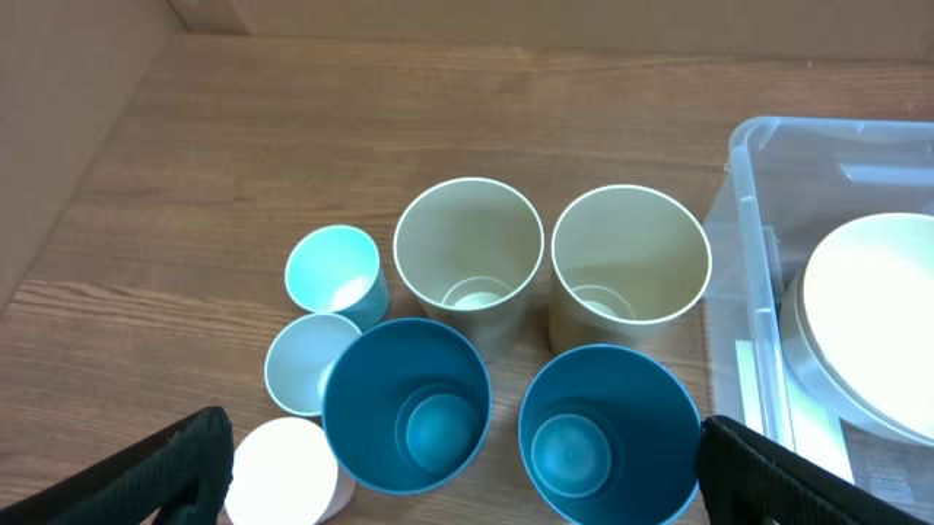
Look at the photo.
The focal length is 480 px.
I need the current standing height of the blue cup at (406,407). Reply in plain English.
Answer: It's 15.6 cm tall.
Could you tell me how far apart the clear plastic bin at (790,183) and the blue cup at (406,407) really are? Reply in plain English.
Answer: About 36.2 cm apart.
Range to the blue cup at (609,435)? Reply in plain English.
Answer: Depth: 35.3 cm.
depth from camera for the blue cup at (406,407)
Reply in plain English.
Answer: Looks like 37.0 cm.
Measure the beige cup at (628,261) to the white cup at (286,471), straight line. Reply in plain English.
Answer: 28.5 cm or so.
